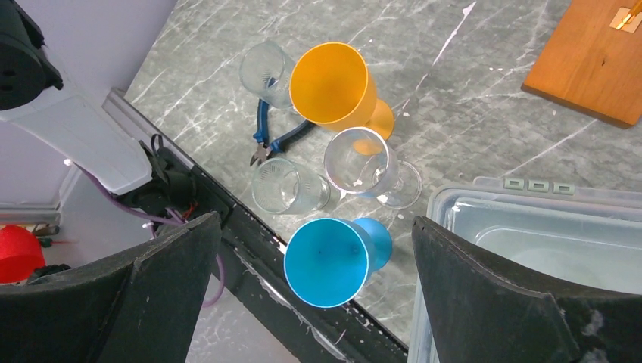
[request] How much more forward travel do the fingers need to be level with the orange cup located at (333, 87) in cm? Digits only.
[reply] 25.2
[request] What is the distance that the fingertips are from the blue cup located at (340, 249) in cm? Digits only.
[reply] 26.6
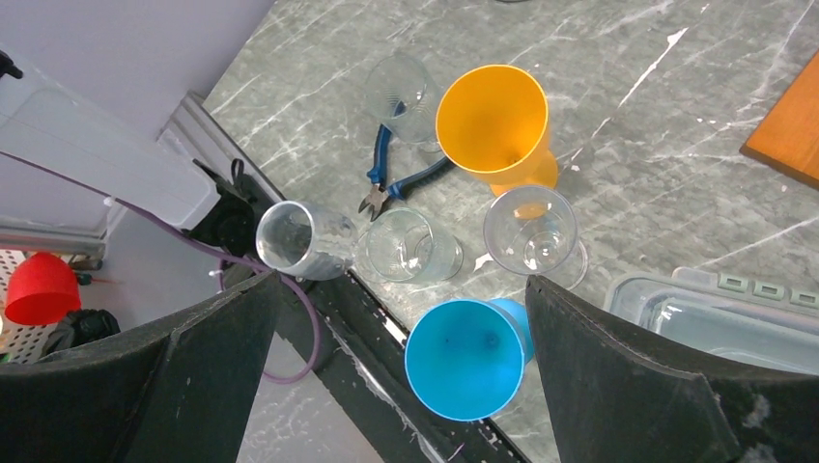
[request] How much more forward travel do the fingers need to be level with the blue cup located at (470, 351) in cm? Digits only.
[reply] 7.7
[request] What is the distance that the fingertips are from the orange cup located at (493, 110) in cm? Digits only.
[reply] 25.1
